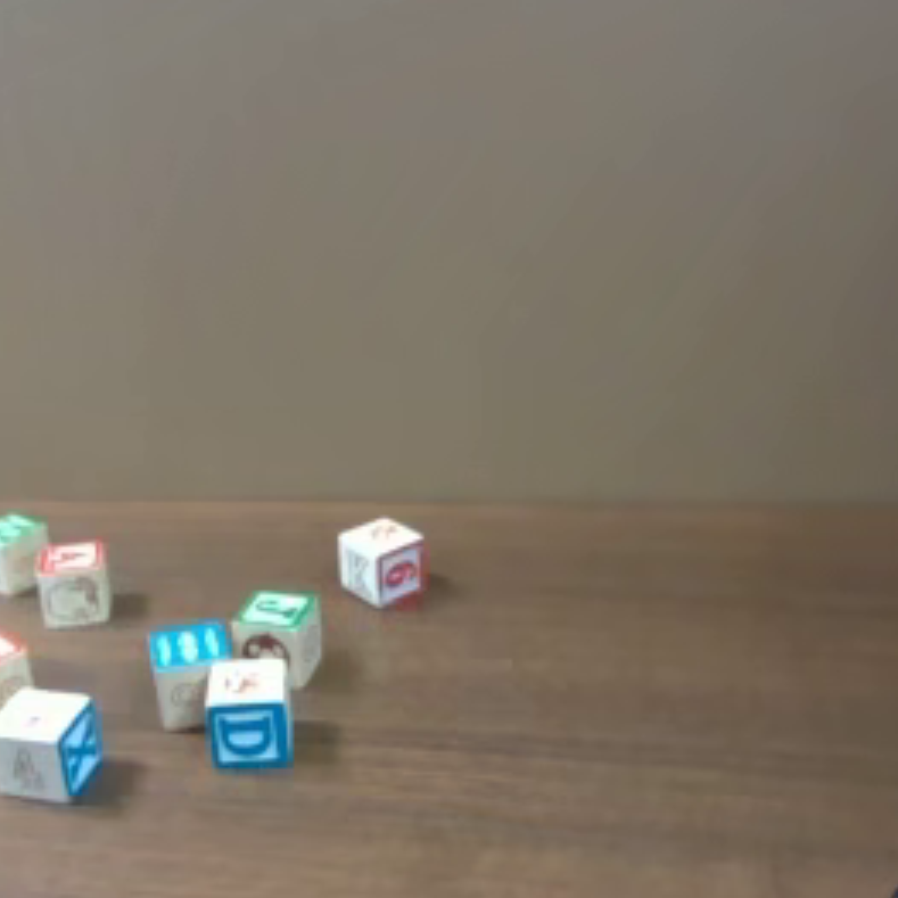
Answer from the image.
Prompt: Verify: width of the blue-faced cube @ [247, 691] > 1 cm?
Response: Yep.

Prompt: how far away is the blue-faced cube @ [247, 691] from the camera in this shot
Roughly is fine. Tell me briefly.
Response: The distance between the lens and the blue-faced cube @ [247, 691] is 41 cm.

